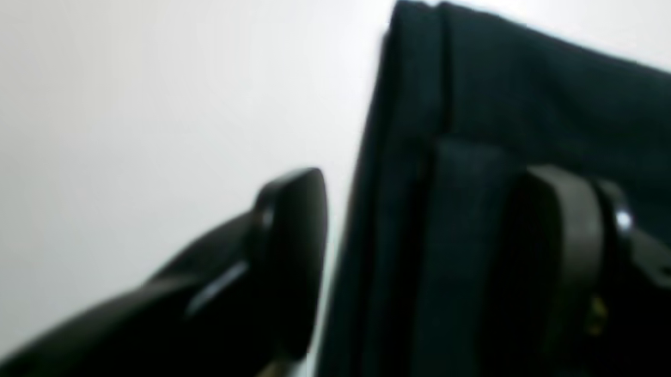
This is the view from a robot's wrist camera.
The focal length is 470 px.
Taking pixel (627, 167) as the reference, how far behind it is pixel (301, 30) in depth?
Roughly 2.2 cm.
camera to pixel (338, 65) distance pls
Roughly 14.0 cm.
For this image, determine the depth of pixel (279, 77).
Roughly 14.0 cm.
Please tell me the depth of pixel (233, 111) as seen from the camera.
Roughly 13.8 cm.
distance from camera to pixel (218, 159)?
Roughly 13.5 cm.
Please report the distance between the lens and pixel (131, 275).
Roughly 12.8 cm.
